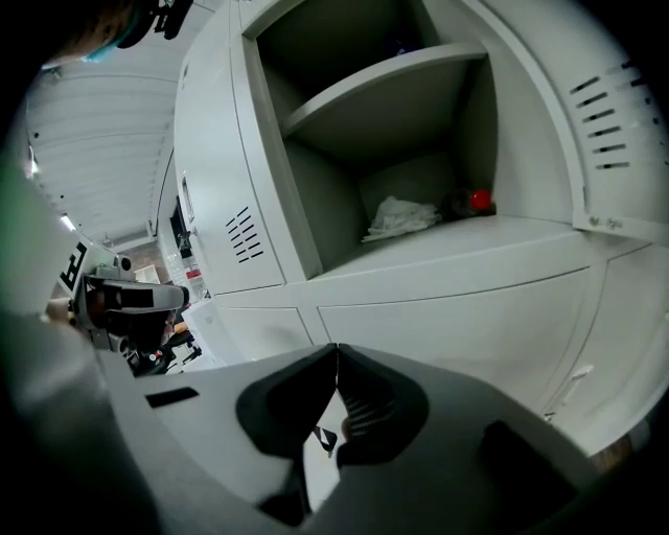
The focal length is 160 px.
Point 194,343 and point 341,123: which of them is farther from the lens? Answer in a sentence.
Ranking point 194,343 and point 341,123 by depth, the farther comes out as point 194,343.
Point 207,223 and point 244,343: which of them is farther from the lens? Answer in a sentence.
Ranking point 207,223 and point 244,343 by depth, the farther comes out as point 244,343.
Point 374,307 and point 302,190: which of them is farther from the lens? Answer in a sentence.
Ranking point 374,307 and point 302,190 by depth, the farther comes out as point 302,190.
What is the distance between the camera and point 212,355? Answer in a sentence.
From where the picture was taken, point 212,355 is about 98 cm away.
